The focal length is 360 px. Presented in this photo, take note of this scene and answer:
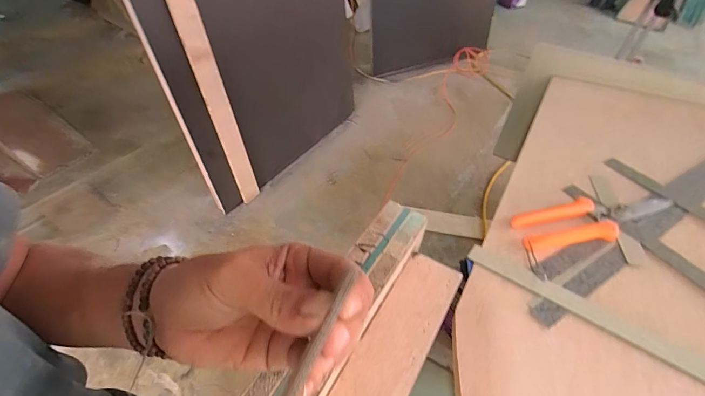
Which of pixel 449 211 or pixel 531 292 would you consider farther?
pixel 449 211

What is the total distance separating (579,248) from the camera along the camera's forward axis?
1.176 ft

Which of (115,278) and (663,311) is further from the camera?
(663,311)

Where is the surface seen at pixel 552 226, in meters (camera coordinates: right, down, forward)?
(0.210, 0.030, 0.374)

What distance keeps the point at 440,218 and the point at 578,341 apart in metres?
1.78

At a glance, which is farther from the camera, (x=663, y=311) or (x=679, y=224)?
(x=679, y=224)

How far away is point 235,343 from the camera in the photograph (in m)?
0.20

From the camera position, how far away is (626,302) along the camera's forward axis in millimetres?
318

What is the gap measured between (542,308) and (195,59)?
1.71m

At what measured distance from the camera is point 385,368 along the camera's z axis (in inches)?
10.59

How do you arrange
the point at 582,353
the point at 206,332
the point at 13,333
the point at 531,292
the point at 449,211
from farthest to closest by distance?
1. the point at 449,211
2. the point at 531,292
3. the point at 582,353
4. the point at 13,333
5. the point at 206,332

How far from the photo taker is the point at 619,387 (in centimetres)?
26.8

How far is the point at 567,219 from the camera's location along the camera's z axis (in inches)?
14.97

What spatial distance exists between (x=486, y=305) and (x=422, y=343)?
75mm

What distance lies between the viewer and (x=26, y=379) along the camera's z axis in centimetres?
23.7

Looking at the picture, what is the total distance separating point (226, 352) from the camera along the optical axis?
0.20 meters

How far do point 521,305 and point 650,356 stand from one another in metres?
0.10

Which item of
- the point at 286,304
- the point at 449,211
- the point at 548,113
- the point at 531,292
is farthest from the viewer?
the point at 449,211

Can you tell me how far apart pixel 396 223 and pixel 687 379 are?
0.25 metres

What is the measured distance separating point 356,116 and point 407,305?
2.61 m

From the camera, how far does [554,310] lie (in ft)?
1.03

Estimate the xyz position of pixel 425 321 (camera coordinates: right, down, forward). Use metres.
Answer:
(0.060, 0.102, 0.295)

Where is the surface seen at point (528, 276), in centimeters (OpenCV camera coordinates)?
(16.6, 7.4, 33.6)
